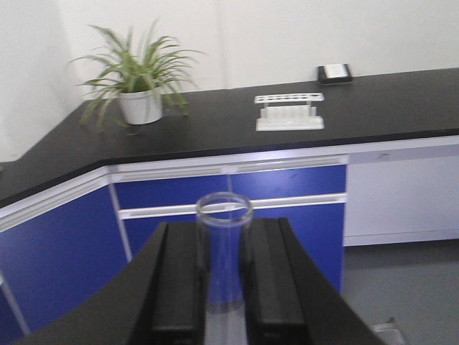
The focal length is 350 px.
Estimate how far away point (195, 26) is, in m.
1.618
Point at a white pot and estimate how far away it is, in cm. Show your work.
Location: (140, 107)
Edges: (122, 109), (161, 105)
Size in pixels = √((161 − 122)² + (109 − 105)²) = 39 px
True size ≈ 14.4 cm
Depth = focal length × true size ÷ size in pixels = 350 × 14.4 ÷ 39 = 129.2 cm
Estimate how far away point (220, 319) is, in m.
0.102
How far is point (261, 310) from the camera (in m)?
0.074
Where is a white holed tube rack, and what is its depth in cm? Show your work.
Location: (284, 118)
Edges: (261, 112), (316, 111)
Size in pixels = √((316 − 261)² + (112 − 111)²) = 55 px
True size ≈ 19.5 cm
Depth = focal length × true size ÷ size in pixels = 350 × 19.5 ÷ 55 = 124.1 cm
